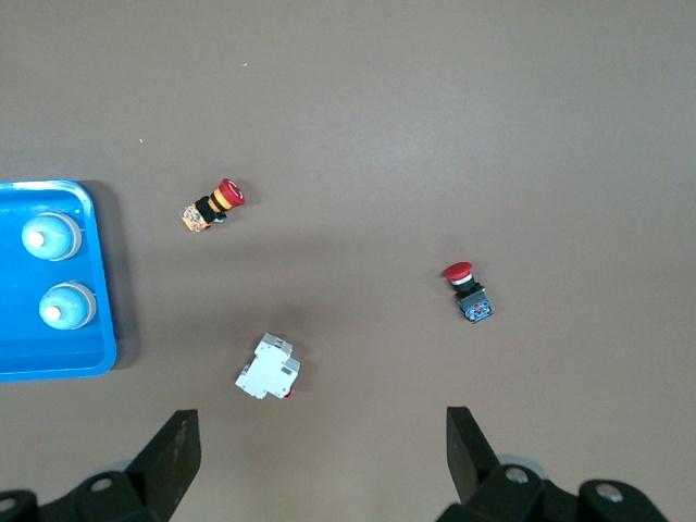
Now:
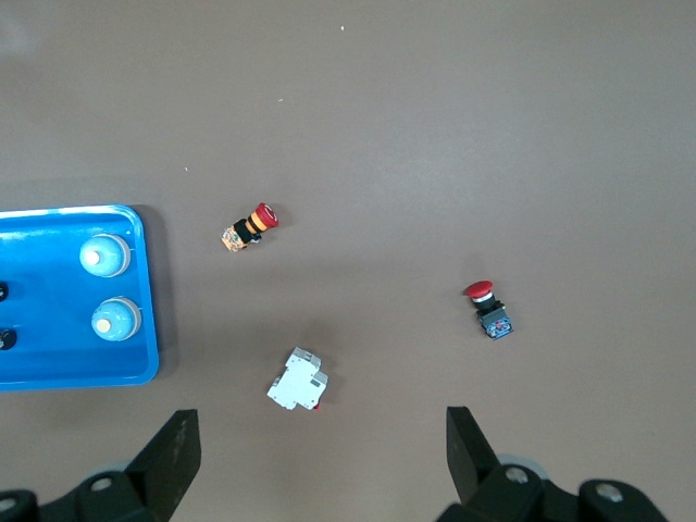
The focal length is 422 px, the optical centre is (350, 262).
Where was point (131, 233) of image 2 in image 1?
[80, 211]
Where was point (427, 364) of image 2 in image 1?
[404, 349]
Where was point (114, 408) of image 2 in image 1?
[69, 401]
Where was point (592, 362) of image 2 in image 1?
[571, 345]
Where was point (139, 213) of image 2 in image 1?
[89, 190]
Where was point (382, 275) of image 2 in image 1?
[356, 257]
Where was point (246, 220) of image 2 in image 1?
[208, 197]
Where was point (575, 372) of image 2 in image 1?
[555, 355]
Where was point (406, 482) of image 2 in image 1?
[382, 469]
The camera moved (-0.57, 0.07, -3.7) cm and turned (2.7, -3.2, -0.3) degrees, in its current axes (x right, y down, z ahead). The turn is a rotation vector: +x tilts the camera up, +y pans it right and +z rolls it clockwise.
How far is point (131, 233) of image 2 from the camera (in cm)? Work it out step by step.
In image 1: (80, 211)
Lens distortion: small
Corrected for the turn = (80, 211) rotated by (-2.7, 3.2, 0.3) degrees = (113, 231)
Parallax in x = 113 - 131 = -18 px
Pixels from centre = 113 - 350 = -237 px
Depth = (focal length * move right - pixels from centre * move ahead) / parallax = (422 * (-0.57) - (-237) * (-3.7)) / (-18) = (-240.54 - 876.9) / (-18) = -1117.44 / (-18) = 62.1 cm
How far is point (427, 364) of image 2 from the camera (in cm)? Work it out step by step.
In image 1: (404, 349)
Lens distortion: small
Corrected for the turn = (404, 349) rotated by (-2.7, 3.2, 0.3) degrees = (428, 371)
Parallax in y = 371 - 364 = 7 px, too small to triangulate
Depth by eye: about 62.0 cm
